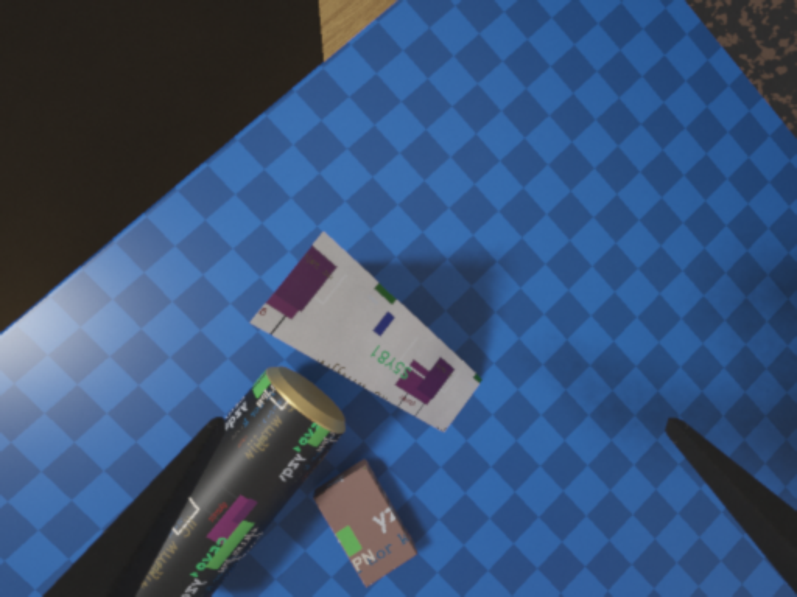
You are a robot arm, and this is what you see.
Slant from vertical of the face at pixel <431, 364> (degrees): 47 deg
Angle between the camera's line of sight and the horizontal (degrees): 83 deg
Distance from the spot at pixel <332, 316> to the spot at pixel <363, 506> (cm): 13.6 centimetres
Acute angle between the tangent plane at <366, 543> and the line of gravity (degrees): 90 deg
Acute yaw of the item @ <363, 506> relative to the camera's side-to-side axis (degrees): 60 deg
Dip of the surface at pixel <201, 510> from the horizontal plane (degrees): 14 deg
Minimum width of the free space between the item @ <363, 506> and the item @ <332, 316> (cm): 4.0 centimetres
